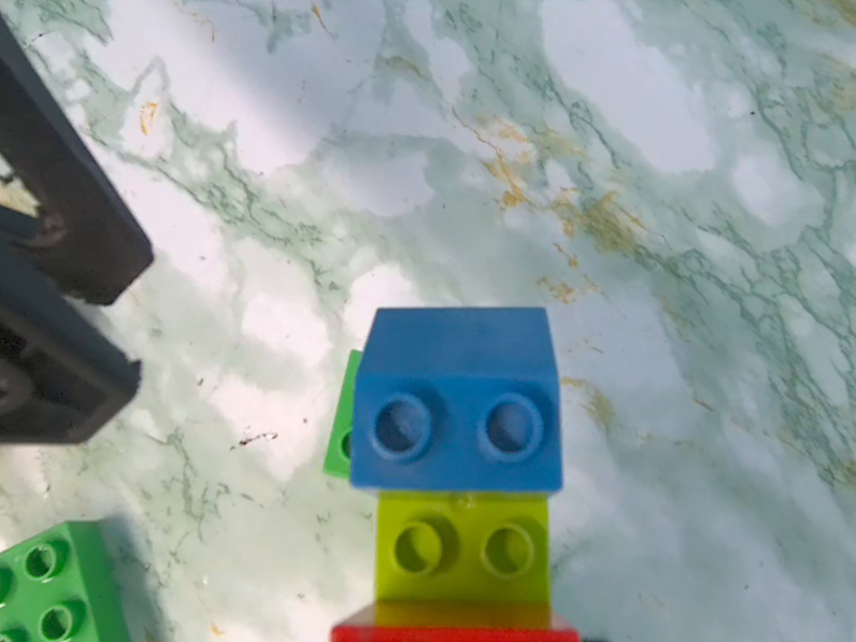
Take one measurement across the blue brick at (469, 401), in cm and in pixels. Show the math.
True size ≈ 3.0 cm
Edges: (353, 401), (560, 401)
Size in the image = 560 - 353 = 207 px
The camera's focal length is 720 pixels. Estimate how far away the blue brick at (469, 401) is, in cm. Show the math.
Depth = focal length * true size / size in the image = 720 * 3.0 / 207 = 10.4 cm
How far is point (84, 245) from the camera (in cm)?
11.9
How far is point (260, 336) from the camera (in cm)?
23.5
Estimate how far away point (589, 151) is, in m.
0.256
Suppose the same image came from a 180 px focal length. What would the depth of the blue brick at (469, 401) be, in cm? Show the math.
Depth = focal length * true size / size in the image = 180 * 3.0 / 207 = 2.6 cm
